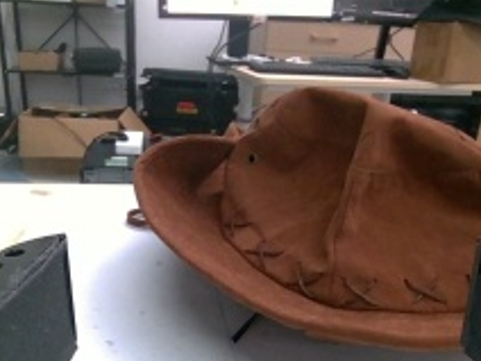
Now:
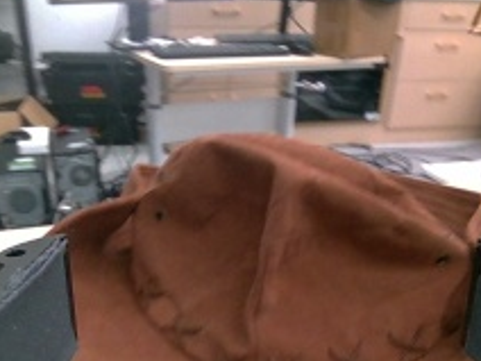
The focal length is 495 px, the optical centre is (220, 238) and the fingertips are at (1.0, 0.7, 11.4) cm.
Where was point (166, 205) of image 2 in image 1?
[259, 149]
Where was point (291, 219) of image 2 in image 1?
[378, 153]
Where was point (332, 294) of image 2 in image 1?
[413, 231]
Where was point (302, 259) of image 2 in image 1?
[386, 197]
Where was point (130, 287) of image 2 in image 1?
[218, 221]
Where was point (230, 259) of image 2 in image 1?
[315, 198]
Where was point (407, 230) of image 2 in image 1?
out of view
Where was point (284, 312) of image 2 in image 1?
[364, 240]
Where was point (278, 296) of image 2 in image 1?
[359, 224]
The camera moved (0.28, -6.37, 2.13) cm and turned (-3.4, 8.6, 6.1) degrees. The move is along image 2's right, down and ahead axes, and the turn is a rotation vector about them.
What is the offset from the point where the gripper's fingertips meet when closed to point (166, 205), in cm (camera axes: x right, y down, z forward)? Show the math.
Same point in image 1: (259, 149)
Lens distortion: small
With the camera's turn undone = (259, 149) rotated by (3.4, -8.6, -6.1) degrees = (173, 118)
Parallax in y = 118 − 205 = -87 px
Pixels from centre = 118 − 238 = -120 px
Depth = (focal length × move down − pixels from centre × move ahead) / parallax = (495 × (-6.37) − (-120) × 2.13) / (-87) = (-3153.15 − (-255.6)) / (-87) = -2897.55 / (-87) = 33.3 cm
Right of the camera = (x − centre x) × depth / focal length = (166 − 220) × 33.3 / 495 = -3.6 cm
Down from the camera = (y − centre y) × depth / focal length = (205 − 238) × 33.3 / 495 = -2.2 cm
Offset = (right, down, depth) − fingertips = (-3.6, -2.2, 33.3) − (1.0, 0.7, 11.4) = (-4.6, -2.9, 21.9) cm
Between the fingers? no
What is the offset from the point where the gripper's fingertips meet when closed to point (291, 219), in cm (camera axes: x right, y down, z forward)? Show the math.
Same point in image 1: (378, 153)
Lens distortion: small
With the camera's turn undone = (378, 153) rotated by (3.4, -8.6, -6.1) degrees = (290, 114)
Parallax in y = 114 − 219 = -105 px
Pixels from centre = 114 − 238 = -124 px
Depth = (focal length × move down − pixels from centre × move ahead) / parallax = (495 × (-6.37) − (-124) × 2.13) / (-105) = (-3153.15 − (-264.12)) / (-105) = -2889.03 / (-105) = 27.5 cm
Right of the camera = (x − centre x) × depth / focal length = (291 − 220) × 27.5 / 495 = 3.9 cm
Down from the camera = (y − centre y) × depth / focal length = (219 − 238) × 27.5 / 495 = -1.1 cm
Offset = (right, down, depth) − fingertips = (3.9, -1.1, 27.5) − (1.0, 0.7, 11.4) = (2.9, -1.8, 16.1) cm
Between the fingers? no
